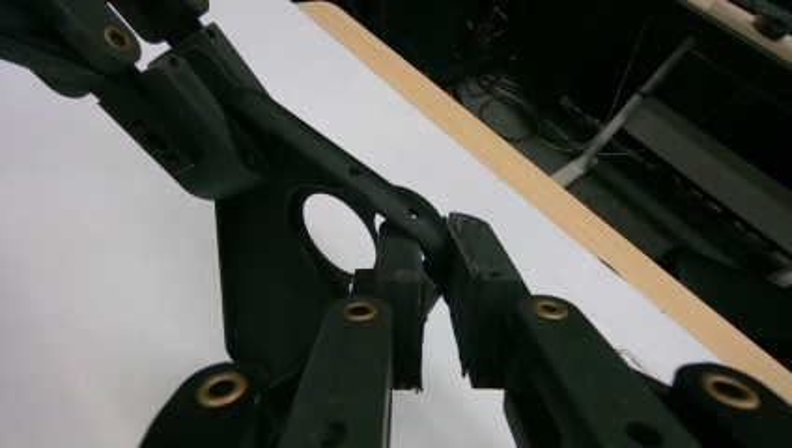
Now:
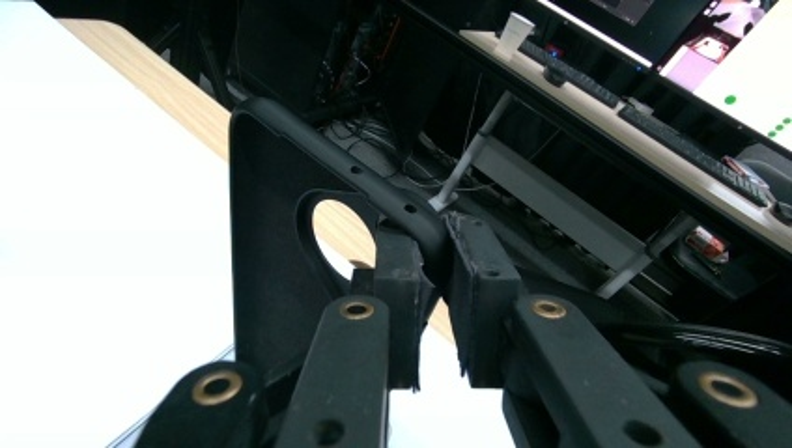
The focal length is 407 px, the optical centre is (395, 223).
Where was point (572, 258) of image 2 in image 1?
[729, 237]
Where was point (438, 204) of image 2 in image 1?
[575, 170]
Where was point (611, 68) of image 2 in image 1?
out of view
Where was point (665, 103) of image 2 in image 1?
out of view
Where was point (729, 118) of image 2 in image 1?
out of view
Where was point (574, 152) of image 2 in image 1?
[757, 114]
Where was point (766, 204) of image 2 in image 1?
out of view
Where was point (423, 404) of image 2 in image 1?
hidden
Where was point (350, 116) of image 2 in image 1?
[483, 72]
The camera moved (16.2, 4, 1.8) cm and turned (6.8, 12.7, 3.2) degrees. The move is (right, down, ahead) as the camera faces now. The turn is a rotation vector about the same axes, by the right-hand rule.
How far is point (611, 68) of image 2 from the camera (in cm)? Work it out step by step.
In image 1: out of view, so can't triangulate
Depth by eye ≈ 158.0 cm
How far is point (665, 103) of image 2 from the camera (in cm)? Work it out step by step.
In image 1: out of view, so can't triangulate
Depth by eye ≈ 150.2 cm
